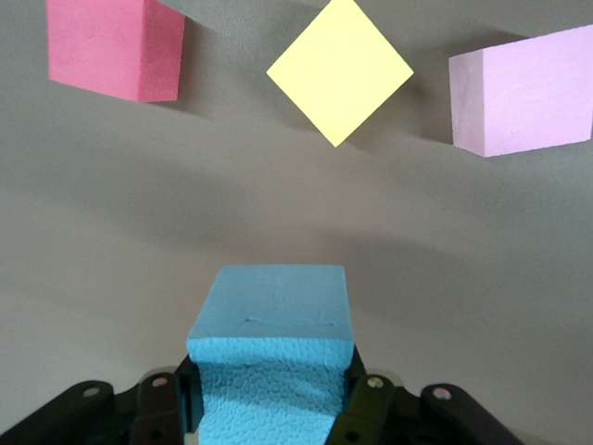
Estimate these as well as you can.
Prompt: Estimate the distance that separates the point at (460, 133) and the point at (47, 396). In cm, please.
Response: 49.8 cm

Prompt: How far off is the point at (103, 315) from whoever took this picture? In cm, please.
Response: 35.6 cm

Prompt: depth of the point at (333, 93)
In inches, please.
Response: 8.2 in

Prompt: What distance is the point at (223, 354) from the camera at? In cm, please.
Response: 12.4 cm

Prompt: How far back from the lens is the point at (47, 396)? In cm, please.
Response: 40.3 cm

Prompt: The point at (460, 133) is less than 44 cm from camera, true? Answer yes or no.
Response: Yes

